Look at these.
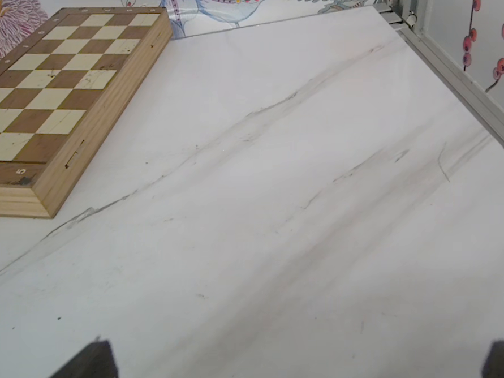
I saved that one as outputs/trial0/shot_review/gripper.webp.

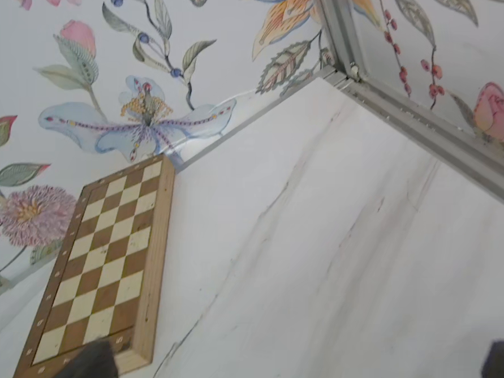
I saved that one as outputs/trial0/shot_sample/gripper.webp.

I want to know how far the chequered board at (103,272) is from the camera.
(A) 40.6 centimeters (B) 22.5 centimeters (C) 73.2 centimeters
(A) 40.6 centimeters
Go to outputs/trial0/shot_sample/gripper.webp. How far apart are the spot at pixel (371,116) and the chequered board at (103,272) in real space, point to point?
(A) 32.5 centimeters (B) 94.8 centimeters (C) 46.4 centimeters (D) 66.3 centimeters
(A) 32.5 centimeters
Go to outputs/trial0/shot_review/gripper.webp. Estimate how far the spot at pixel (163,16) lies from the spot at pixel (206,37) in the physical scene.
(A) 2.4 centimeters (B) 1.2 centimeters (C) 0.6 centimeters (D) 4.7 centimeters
(D) 4.7 centimeters
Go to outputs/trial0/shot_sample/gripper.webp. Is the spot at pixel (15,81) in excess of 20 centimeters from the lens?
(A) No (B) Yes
(B) Yes
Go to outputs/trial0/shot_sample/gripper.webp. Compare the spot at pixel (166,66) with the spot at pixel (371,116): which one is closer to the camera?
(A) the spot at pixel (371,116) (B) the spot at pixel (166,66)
(A) the spot at pixel (371,116)
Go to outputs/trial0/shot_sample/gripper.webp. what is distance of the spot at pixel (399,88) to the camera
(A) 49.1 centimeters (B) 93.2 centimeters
(A) 49.1 centimeters
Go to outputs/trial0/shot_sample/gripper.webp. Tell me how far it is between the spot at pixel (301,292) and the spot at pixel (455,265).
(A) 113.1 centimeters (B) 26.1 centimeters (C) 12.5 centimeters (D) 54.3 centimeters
(C) 12.5 centimeters
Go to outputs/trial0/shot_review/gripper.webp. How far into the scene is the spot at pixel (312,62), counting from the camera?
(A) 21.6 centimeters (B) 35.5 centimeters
(B) 35.5 centimeters
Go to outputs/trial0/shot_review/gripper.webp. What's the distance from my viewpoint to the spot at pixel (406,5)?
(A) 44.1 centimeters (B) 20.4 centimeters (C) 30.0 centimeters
(A) 44.1 centimeters
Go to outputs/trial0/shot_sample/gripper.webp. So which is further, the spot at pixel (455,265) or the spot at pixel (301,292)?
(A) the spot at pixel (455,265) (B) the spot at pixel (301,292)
(B) the spot at pixel (301,292)
